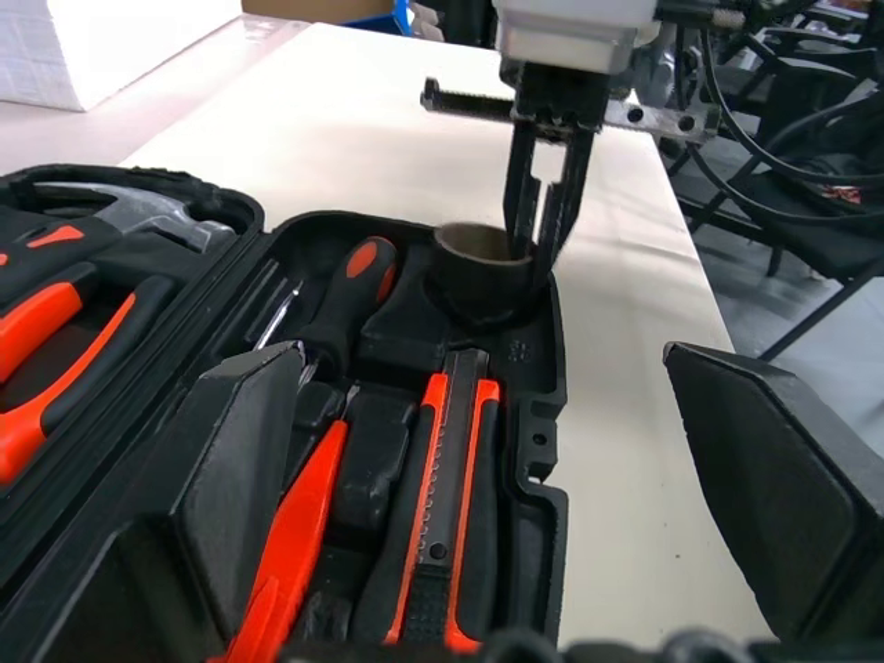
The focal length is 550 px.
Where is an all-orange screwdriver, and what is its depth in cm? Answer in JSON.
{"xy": [361, 286], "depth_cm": 24.3}
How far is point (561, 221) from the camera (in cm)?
22.5
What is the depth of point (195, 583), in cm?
6.2
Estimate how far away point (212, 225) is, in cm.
26.3
